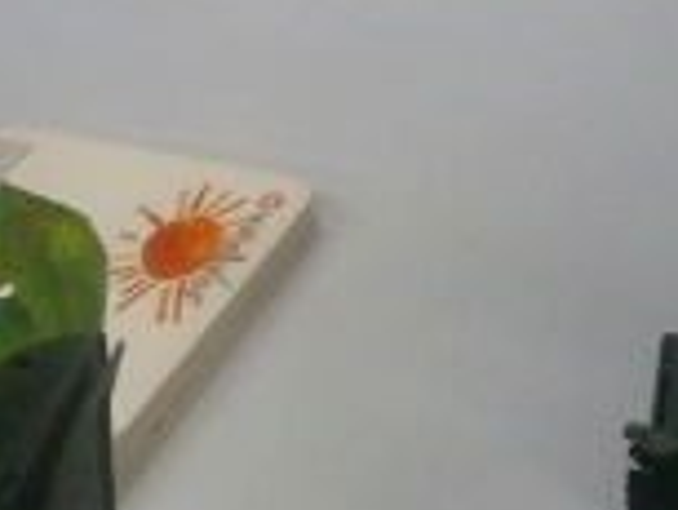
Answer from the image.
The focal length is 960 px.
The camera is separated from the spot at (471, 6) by 12.1 in.
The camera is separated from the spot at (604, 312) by 8.3 in.
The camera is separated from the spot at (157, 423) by 8.4 in.
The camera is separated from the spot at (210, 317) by 8.7 in.
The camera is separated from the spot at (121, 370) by 8.5 in.
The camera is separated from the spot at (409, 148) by 10.4 in.
